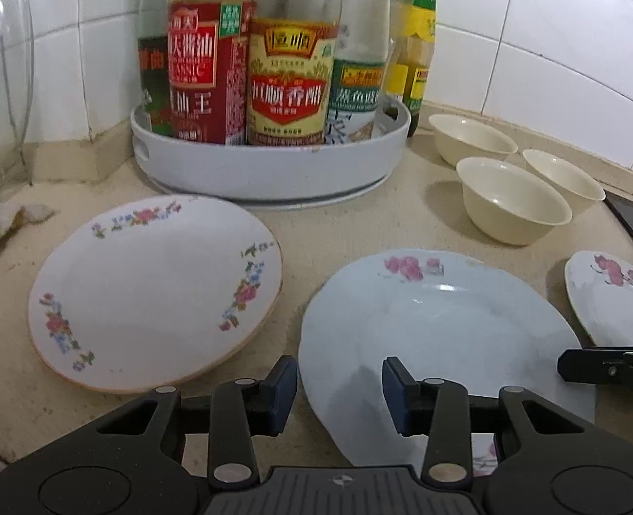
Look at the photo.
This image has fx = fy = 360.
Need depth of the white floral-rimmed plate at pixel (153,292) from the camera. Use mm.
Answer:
221 mm
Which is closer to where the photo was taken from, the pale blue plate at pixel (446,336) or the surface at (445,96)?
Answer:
The pale blue plate at pixel (446,336)
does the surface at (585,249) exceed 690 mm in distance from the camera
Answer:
No
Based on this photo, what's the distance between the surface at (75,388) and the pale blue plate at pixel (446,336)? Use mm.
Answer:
215 mm
